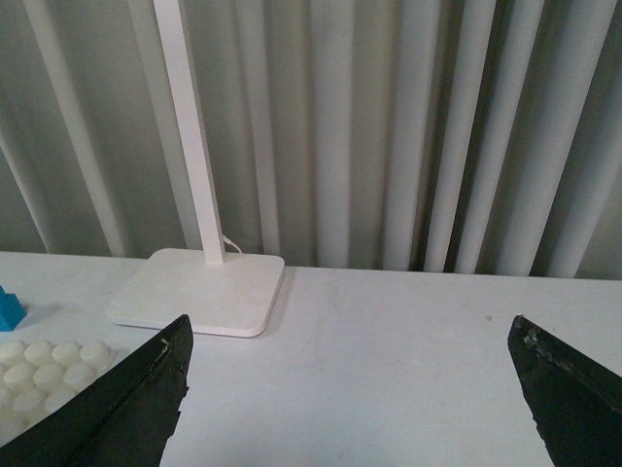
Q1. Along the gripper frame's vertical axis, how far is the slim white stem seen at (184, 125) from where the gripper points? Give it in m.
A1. down by 0.040 m

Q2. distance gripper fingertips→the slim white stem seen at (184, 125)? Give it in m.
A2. 0.403 m

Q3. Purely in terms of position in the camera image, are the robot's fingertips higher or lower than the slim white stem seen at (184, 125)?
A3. lower

